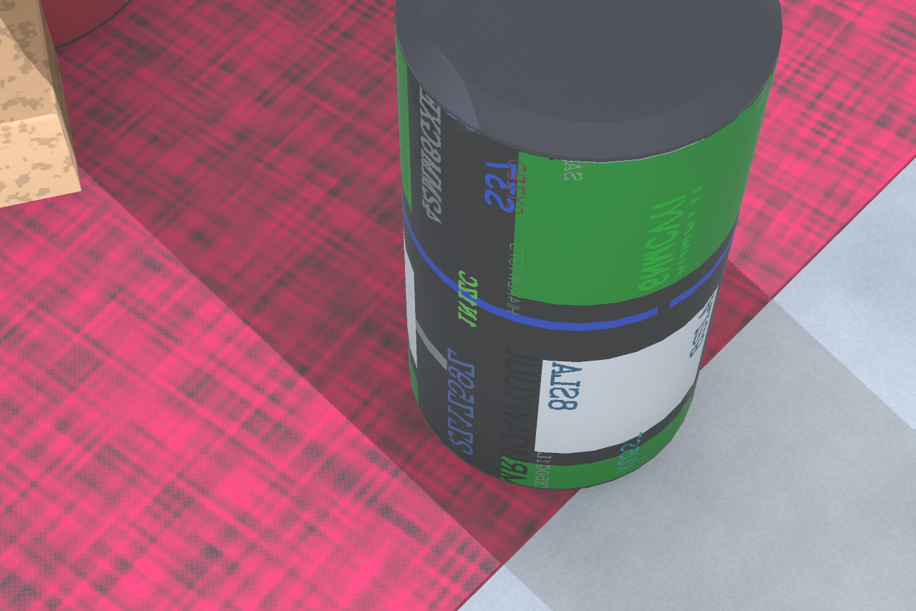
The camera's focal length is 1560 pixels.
Seen from the camera, of pixel x=87, y=599 and the can @ x=571, y=218 the further one is pixel x=87, y=599.
The can @ x=571, y=218 and pixel x=82, y=143 sit about 7 in from each other.
Judging by eye, pixel x=605, y=421 is 13 in from the camera.
Of pixel x=516, y=426 and pixel x=607, y=11, the one with the larger depth is pixel x=516, y=426.
Seen from the camera, pixel x=82, y=143 lies at a depth of 16 in.
